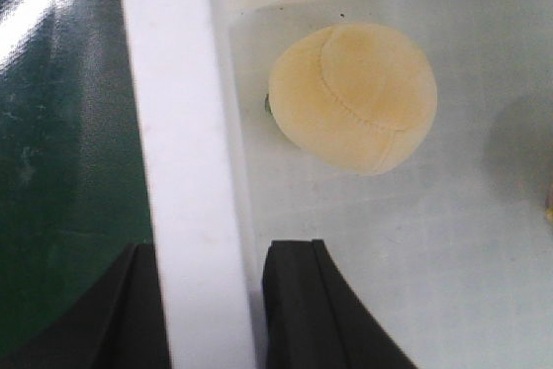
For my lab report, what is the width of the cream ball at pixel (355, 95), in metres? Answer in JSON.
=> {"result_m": 0.084}
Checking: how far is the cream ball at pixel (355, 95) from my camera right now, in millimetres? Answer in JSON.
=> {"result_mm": 233}
